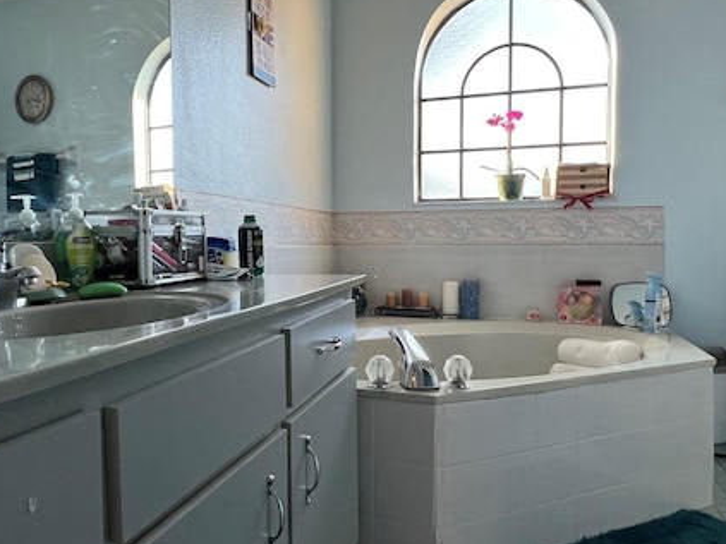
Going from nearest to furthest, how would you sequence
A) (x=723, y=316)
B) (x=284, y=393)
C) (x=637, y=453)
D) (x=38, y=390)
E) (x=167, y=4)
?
(x=38, y=390)
(x=284, y=393)
(x=167, y=4)
(x=637, y=453)
(x=723, y=316)

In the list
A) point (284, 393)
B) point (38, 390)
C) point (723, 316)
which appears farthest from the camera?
point (723, 316)

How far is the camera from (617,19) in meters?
2.74

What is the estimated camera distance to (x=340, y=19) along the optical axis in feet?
9.92

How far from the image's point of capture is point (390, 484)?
158 centimetres

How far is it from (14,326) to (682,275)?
2.72 metres

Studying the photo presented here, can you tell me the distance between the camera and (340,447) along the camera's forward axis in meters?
1.39

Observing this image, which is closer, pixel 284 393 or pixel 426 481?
pixel 284 393

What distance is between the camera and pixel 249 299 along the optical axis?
3.41 ft

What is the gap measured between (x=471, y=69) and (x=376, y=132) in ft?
1.94

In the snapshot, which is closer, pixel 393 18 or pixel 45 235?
pixel 45 235

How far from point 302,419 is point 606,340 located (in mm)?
1703

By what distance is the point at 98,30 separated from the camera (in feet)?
4.39

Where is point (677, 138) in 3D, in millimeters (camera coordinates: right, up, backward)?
(1409, 610, -2703)

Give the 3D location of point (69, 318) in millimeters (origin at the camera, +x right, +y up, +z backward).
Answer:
(-578, -91, -1049)

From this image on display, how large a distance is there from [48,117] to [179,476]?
930 millimetres

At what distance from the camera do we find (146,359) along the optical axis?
670mm

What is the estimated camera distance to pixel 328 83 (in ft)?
9.79

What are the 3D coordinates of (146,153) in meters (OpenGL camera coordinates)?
(-0.60, 0.33, -1.48)

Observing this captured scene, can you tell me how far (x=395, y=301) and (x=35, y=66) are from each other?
2.07m

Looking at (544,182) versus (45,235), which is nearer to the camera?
(45,235)

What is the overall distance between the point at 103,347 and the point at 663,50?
2887mm

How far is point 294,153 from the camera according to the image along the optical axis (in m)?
2.51
